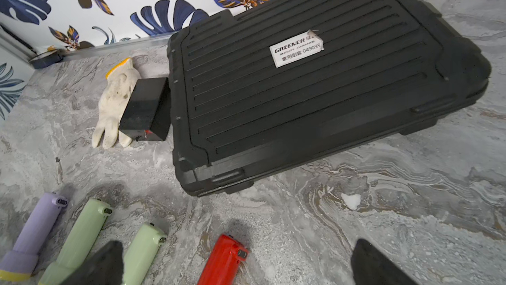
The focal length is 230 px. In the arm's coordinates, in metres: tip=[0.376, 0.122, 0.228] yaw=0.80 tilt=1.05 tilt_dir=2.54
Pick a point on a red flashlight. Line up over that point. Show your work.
Red flashlight: at (229, 253)
Spot straight below the gripper: (292, 270)
Offset right in the image ≈ -0.067 m
Offset up in the image ≈ 0.014 m
Image right, in the arm's axes = (cos(yaw), sin(yaw)) = (cos(0.80), sin(0.80)) = (0.697, 0.717)
Image up, in the arm's axes = (-sin(yaw), cos(yaw)) = (-0.717, 0.697)
Move = offset right · image right + offset up · image up = -0.067 · (0.697, 0.717) + 0.014 · (-0.717, 0.697) = (-0.057, -0.038) m
New position = tip + move = (0.376, 0.122) + (-0.057, -0.038) = (0.319, 0.084) m
Distance to move = √((-0.057)² + (-0.038)²) = 0.069 m
Lined up before moving (within 0.02 m)? 0.069 ≥ 0.02, so no
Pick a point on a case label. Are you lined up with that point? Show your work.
Case label: at (301, 46)
Spot straight below the gripper: (292, 270)
Offset right in the image ≈ 0.047 m
Offset up in the image ≈ 0.240 m
Image right, in the arm's axes = (cos(yaw), sin(yaw)) = (cos(0.80), sin(0.80)) = (0.697, 0.717)
Image up, in the arm's axes = (-sin(yaw), cos(yaw)) = (-0.717, 0.697)
Move = offset right · image right + offset up · image up = 0.047 · (0.697, 0.717) + 0.240 · (-0.717, 0.697) = (-0.139, 0.201) m
New position = tip + move = (0.376, 0.122) + (-0.139, 0.201) = (0.237, 0.323) m
Distance to move = √((-0.139)² + 0.201²) = 0.244 m
Lined up (within 0.02 m)? 0.244 ≥ 0.02, so no
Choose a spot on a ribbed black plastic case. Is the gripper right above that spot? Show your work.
Ribbed black plastic case: at (260, 118)
Spot straight below the gripper: (292, 270)
Offset right in the image ≈ -0.015 m
Offset up in the image ≈ 0.146 m
Image right, in the arm's axes = (cos(yaw), sin(yaw)) = (cos(0.80), sin(0.80)) = (0.697, 0.717)
Image up, in the arm's axes = (-sin(yaw), cos(yaw)) = (-0.717, 0.697)
Move = offset right · image right + offset up · image up = -0.015 · (0.697, 0.717) + 0.146 · (-0.717, 0.697) = (-0.115, 0.091) m
New position = tip + move = (0.376, 0.122) + (-0.115, 0.091) = (0.261, 0.213) m
Distance to move = √((-0.115)² + 0.091²) = 0.147 m
Lined up (within 0.02 m)? 0.147 ≥ 0.02, so no
